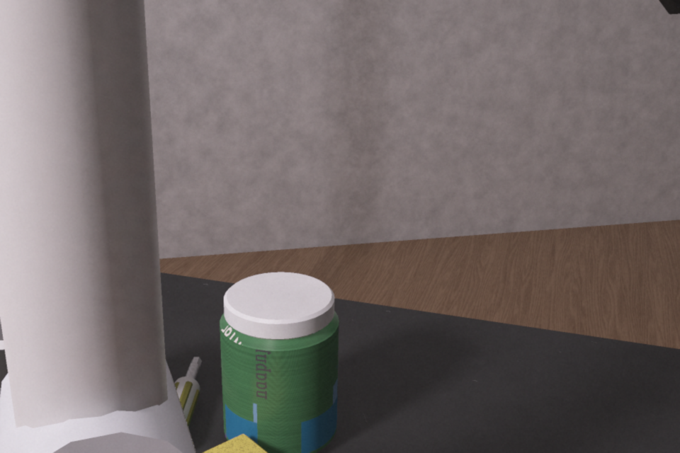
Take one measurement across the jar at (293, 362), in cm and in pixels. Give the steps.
Physical size ≈ 7.9 cm
Opposite edges: (221, 362), (337, 362)
Size in the image = 337 - 221 = 116 px
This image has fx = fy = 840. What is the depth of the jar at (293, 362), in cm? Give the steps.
Depth = focal length × physical size / size in the image = 840 × 7.9 / 116 = 57.2 cm
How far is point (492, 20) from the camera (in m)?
3.024
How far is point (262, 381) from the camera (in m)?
0.552
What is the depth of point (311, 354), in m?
0.551
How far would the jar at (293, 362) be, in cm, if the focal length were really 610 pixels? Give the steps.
Depth = focal length × physical size / size in the image = 610 × 7.9 / 116 = 41.5 cm
